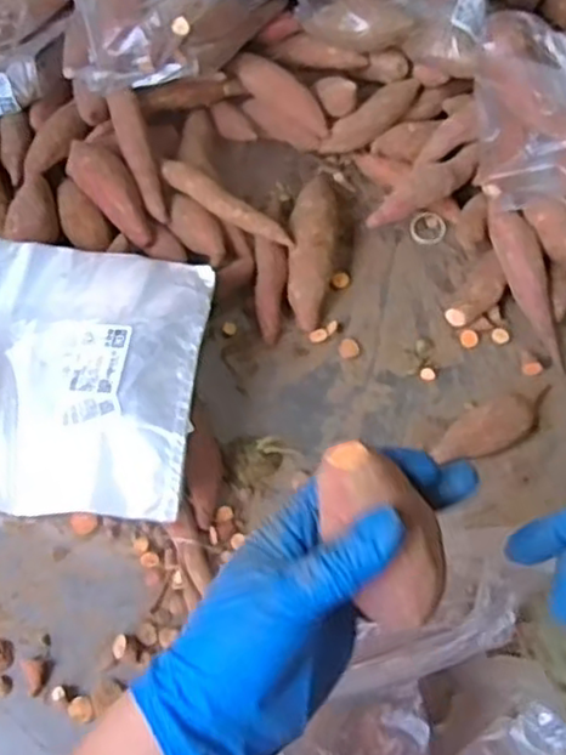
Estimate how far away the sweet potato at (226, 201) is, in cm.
70.8
